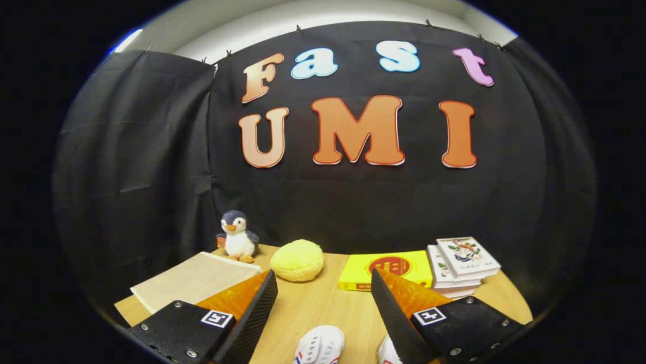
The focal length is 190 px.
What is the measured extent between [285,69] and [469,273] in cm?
117.7

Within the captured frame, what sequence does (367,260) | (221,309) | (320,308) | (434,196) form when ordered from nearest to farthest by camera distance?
(221,309) < (320,308) < (367,260) < (434,196)

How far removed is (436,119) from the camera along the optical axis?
60.4 cm

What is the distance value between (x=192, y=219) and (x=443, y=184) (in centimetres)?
124.4

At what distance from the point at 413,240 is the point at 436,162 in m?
0.366

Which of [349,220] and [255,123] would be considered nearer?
[349,220]

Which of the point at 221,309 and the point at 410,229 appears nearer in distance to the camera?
the point at 221,309

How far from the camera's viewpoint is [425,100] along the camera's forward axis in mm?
607

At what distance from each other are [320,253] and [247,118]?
2.697ft

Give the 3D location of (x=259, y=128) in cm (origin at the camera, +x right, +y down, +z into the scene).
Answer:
(-30.8, -30.4, 86.2)

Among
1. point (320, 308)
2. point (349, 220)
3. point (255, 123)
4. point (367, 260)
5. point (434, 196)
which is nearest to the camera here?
point (320, 308)

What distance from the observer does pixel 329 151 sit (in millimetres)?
758

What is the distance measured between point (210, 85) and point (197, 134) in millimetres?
434

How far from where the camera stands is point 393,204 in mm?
692

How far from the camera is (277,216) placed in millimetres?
872

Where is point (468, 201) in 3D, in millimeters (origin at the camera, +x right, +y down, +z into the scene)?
(578, 75, 585)

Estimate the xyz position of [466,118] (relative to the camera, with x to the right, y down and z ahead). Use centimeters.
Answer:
(57.5, -30.6, 55.6)

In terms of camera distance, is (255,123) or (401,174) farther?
(255,123)

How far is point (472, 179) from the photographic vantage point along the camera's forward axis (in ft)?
1.888

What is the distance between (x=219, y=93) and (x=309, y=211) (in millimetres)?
1014

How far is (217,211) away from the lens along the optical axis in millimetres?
981

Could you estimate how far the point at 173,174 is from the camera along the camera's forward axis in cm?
80.7

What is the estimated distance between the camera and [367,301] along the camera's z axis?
387mm
